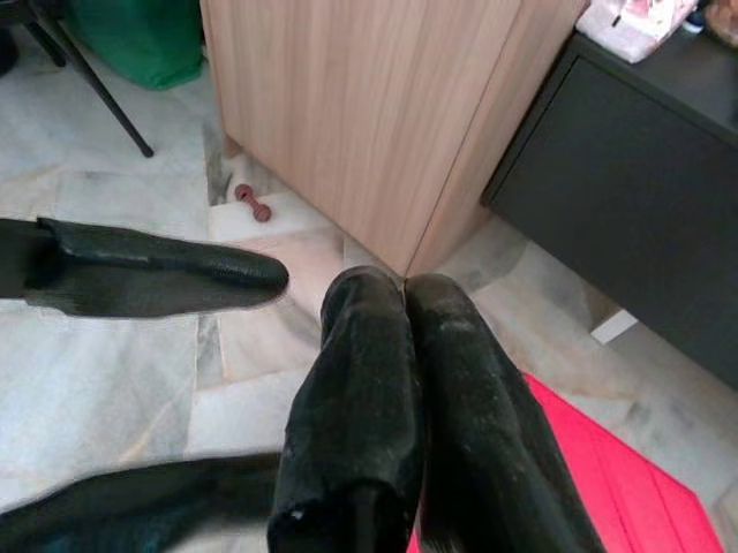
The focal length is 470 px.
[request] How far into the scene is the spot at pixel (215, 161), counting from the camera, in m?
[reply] About 0.938 m from the camera.
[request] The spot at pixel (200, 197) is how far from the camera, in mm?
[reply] I'd estimate 885 mm.
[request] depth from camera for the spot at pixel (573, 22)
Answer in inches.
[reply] It's 19.7 in away.
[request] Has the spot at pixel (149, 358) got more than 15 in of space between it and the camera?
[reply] Yes
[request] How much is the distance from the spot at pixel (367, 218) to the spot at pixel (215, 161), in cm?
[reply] 39.7 cm
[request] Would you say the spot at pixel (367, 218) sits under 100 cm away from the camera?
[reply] Yes
